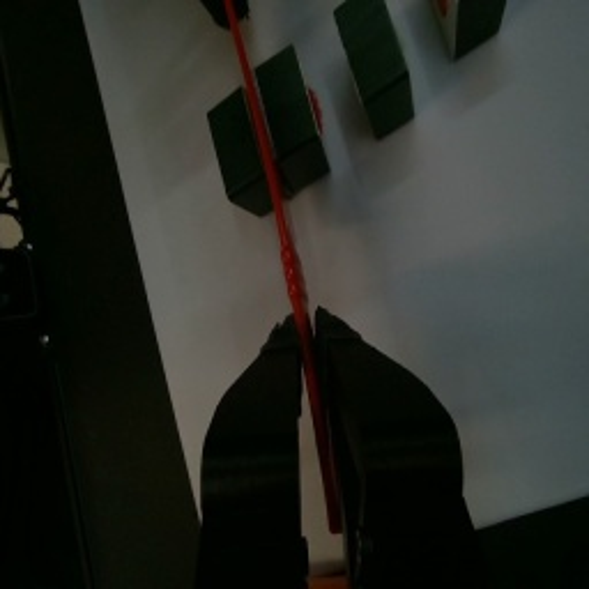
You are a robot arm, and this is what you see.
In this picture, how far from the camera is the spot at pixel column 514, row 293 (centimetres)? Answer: 16.8 centimetres
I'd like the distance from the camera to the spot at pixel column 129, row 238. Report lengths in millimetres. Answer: 255 millimetres
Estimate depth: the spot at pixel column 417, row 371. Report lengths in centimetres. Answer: 18.2 centimetres
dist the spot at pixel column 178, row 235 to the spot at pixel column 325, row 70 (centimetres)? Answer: 12.2 centimetres
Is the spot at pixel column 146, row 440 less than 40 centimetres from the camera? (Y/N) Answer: Y
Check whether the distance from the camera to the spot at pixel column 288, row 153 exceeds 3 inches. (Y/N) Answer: Y
